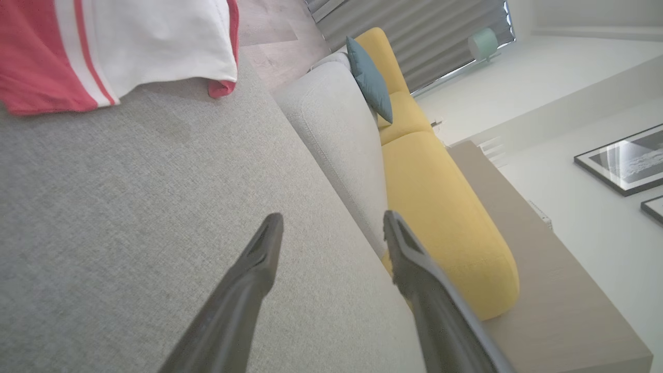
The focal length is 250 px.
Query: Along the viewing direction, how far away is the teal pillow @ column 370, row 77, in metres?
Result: 1.633
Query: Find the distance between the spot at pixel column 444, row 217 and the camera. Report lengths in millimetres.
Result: 896
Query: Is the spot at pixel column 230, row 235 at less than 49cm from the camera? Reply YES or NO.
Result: YES
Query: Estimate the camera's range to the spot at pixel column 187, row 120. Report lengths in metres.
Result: 0.220
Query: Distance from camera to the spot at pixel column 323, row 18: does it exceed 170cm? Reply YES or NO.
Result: YES
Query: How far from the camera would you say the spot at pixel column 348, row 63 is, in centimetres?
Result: 164.3
